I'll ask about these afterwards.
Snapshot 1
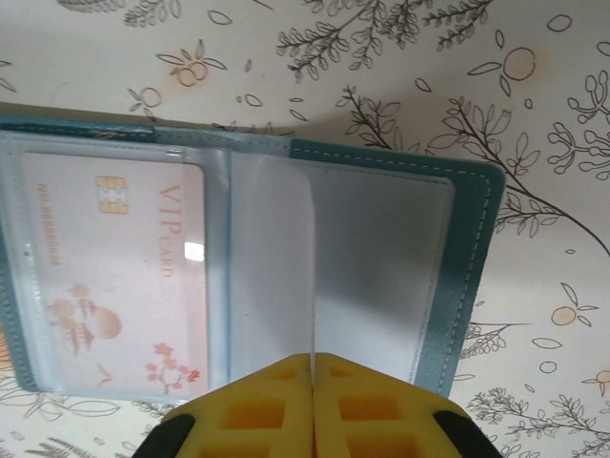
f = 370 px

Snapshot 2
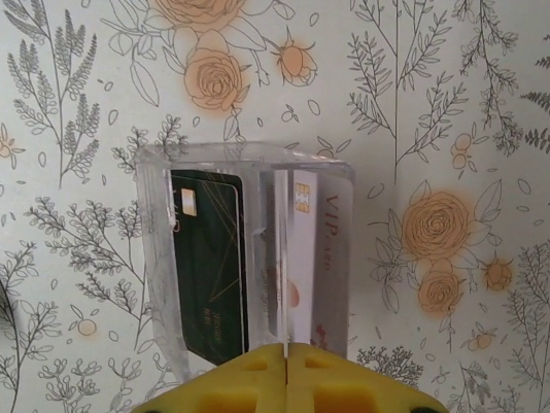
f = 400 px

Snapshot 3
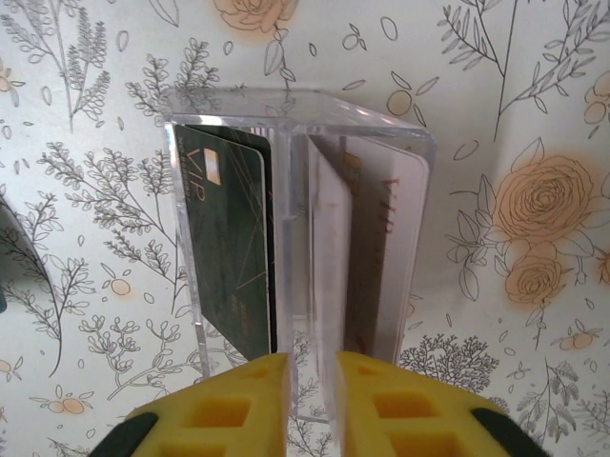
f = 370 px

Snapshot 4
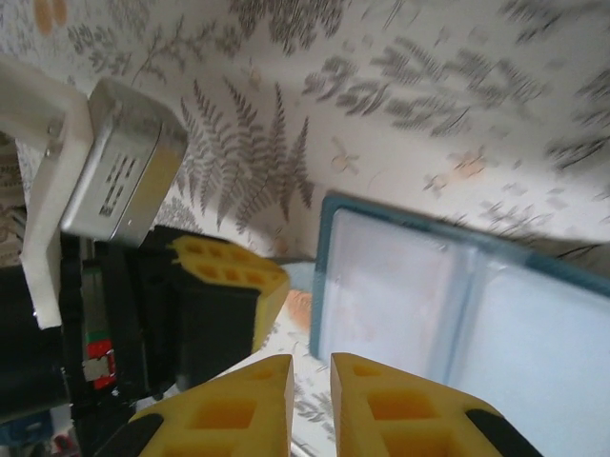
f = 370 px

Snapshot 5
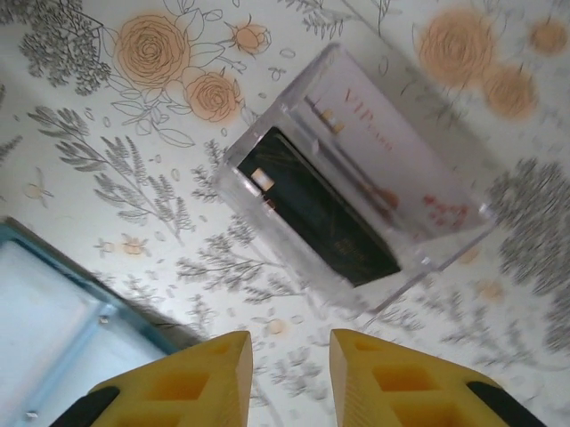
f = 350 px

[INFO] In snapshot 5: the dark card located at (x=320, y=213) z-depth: 16.3 cm
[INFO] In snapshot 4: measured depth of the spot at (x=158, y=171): 11.1 cm
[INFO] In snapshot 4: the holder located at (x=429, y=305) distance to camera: 16.9 cm
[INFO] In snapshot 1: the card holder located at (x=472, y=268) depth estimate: 12.5 cm
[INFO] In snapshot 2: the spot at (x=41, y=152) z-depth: 18.1 cm
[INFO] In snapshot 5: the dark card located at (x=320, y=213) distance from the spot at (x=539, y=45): 16.9 cm
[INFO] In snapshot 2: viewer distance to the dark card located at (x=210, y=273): 16.8 cm
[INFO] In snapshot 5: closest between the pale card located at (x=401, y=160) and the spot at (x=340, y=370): the spot at (x=340, y=370)
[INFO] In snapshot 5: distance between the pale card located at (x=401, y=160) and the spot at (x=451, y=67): 9.2 cm
